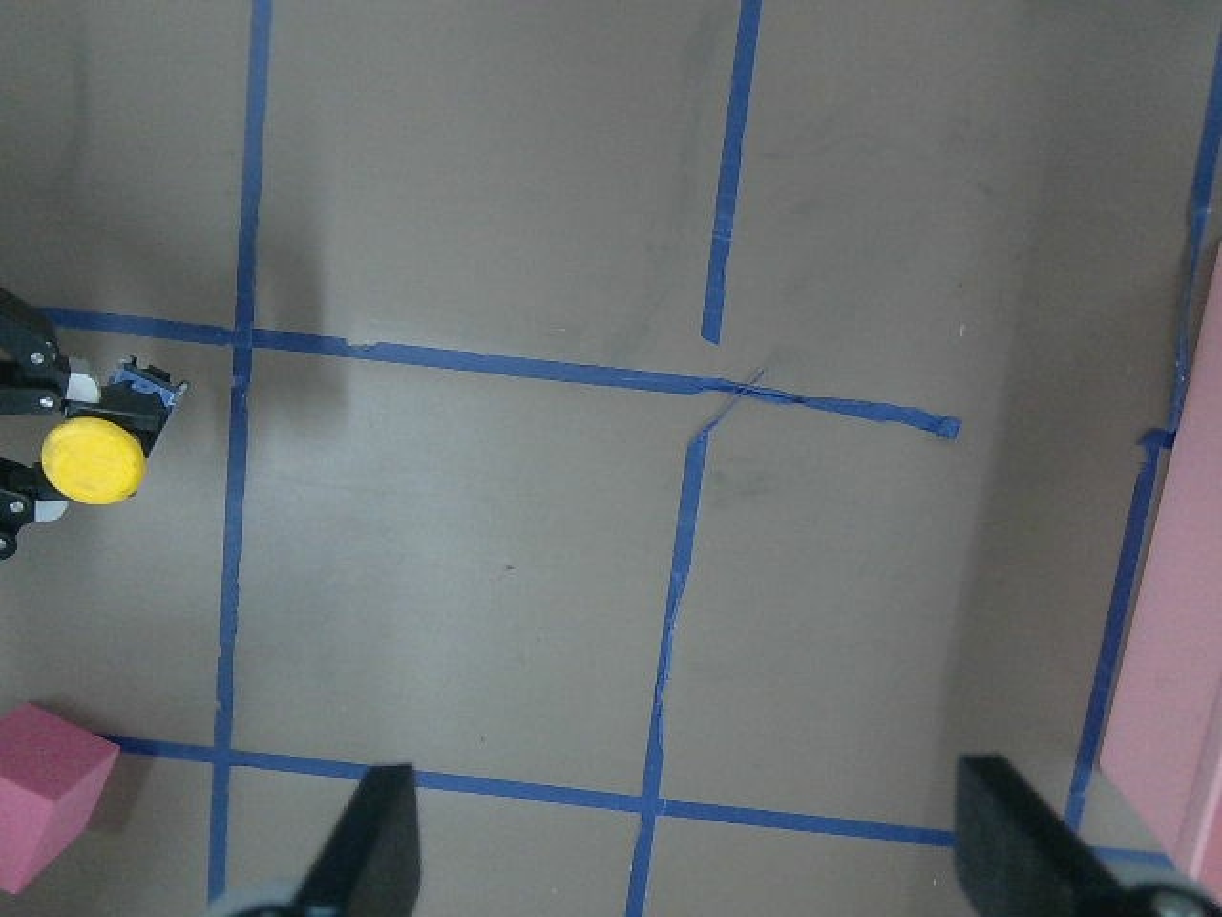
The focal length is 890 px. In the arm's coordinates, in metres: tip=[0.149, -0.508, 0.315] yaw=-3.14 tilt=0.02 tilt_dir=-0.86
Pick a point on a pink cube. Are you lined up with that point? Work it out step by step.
Pink cube: at (58, 765)
Going straight down, the gripper lands at: (651, 518)
Error right in the picture ~ -0.316 m
Error up in the picture ~ -0.123 m
Picture right, in the arm's axes = (cos(yaw), sin(yaw)) = (cos(-3.14), sin(-3.14)) = (-1.000, -0.002)
Picture up, in the arm's axes = (-sin(yaw), cos(yaw)) = (0.002, -1.000)
Move = error right * picture right + error up * picture up = -0.316 * (-1.000, -0.002) + (-0.123) * (0.002, -1.000) = (0.316, 0.124) m
Target = tip + move = (0.149, -0.508) + (0.316, 0.124) = (0.465, -0.384) m
Length of the move = sqrt(0.316**2 + 0.124**2) = 0.339 m
Lined up (within 0.02 m)? 0.339 >= 0.02, so no
